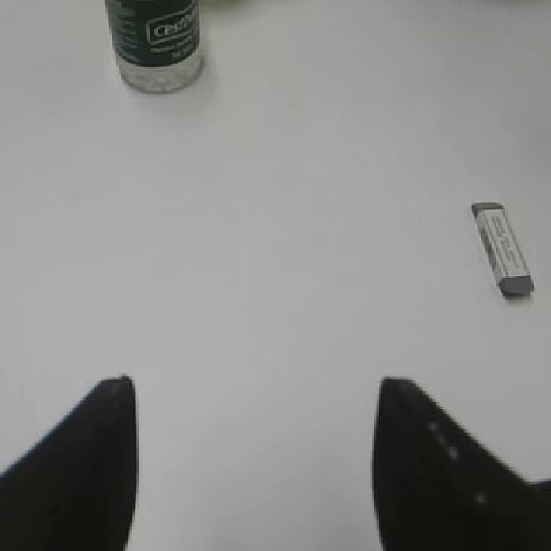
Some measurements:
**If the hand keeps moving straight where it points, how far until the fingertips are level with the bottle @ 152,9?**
33.0 centimeters

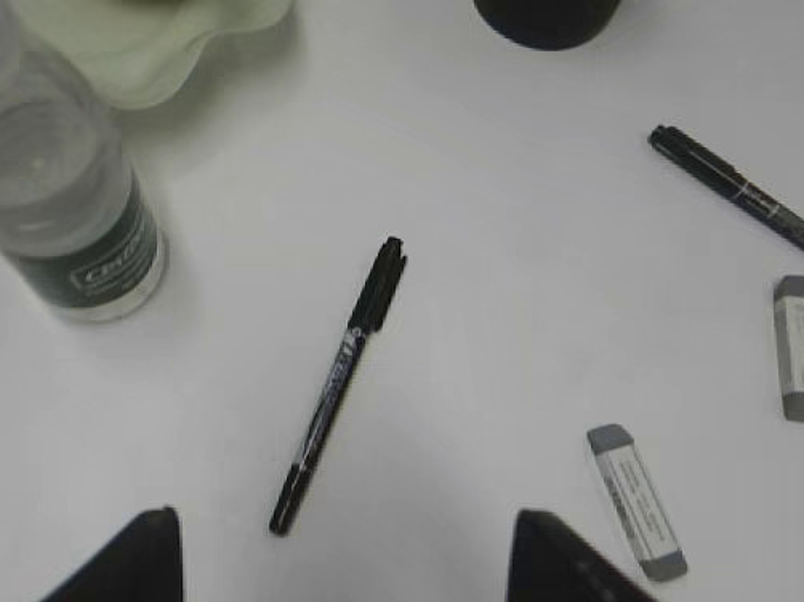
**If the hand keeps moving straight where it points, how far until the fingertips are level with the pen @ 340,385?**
21.4 centimeters

